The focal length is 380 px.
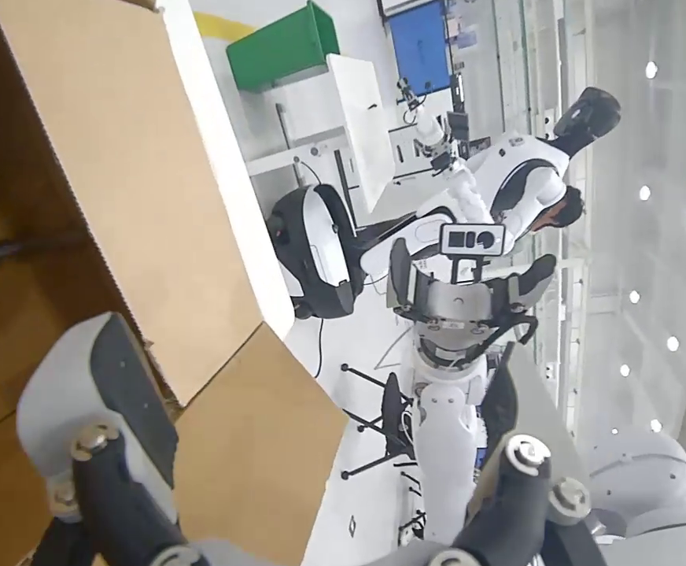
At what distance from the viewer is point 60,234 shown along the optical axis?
0.31 metres

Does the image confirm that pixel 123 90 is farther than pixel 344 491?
No

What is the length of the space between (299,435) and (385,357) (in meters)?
3.74

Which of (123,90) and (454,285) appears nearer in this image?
(123,90)

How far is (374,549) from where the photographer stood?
2.86m

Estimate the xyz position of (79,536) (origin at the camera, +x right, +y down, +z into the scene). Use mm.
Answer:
(-55, 52, 67)

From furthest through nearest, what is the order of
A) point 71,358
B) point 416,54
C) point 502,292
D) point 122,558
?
1. point 416,54
2. point 502,292
3. point 71,358
4. point 122,558

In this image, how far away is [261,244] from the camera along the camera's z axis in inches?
26.07

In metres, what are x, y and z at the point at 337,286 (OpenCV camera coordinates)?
(-0.024, 0.017, 1.977)

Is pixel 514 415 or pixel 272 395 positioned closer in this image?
pixel 514 415

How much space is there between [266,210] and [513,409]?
2044 mm

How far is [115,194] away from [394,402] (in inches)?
97.63

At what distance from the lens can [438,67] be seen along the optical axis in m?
5.82

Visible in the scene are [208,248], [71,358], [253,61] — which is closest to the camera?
[71,358]

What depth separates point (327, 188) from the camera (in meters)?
2.08

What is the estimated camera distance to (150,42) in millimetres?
231

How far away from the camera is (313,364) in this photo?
2.34 m

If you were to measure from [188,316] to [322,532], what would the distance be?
250.1 cm

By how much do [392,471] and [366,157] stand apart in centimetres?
302.3

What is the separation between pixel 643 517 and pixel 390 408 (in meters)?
2.14

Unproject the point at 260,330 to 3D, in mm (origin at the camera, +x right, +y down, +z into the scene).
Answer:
(-70, 40, 314)

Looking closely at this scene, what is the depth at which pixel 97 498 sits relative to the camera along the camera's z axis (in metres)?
0.06

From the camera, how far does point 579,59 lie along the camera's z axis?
5138 millimetres
